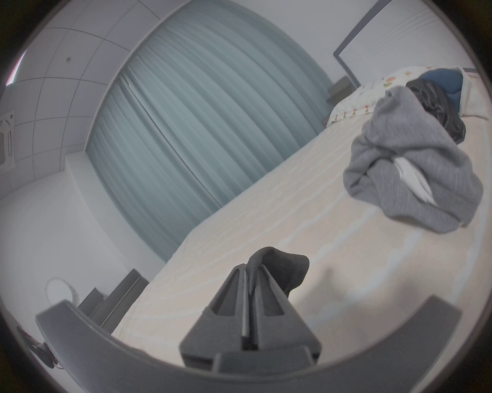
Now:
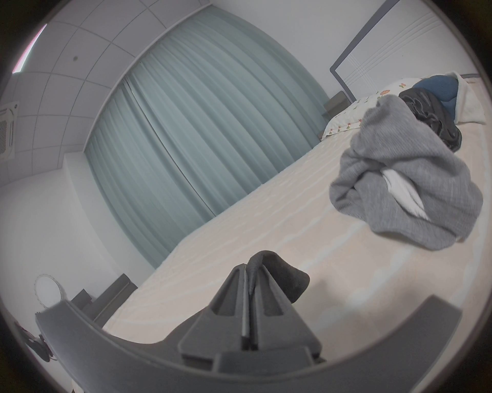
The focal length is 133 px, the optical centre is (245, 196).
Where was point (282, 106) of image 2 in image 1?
[285, 93]
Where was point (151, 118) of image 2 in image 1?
[151, 112]
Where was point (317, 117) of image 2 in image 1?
[321, 102]
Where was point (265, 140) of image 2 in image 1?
[269, 127]
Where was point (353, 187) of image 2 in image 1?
[365, 174]
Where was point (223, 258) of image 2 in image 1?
[238, 247]
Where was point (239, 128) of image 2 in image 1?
[242, 116]
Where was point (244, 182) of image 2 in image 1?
[249, 171]
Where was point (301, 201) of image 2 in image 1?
[313, 188]
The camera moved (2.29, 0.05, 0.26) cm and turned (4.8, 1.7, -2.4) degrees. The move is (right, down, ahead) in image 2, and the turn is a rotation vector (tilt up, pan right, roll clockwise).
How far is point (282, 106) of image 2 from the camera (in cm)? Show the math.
In image 1: (285, 93)
Lens distortion: too large to triangulate
Estimated depth ~ 108.8 cm
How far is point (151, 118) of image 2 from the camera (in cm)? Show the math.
In image 1: (151, 112)
Lens distortion: too large to triangulate
Estimated depth ~ 119.4 cm
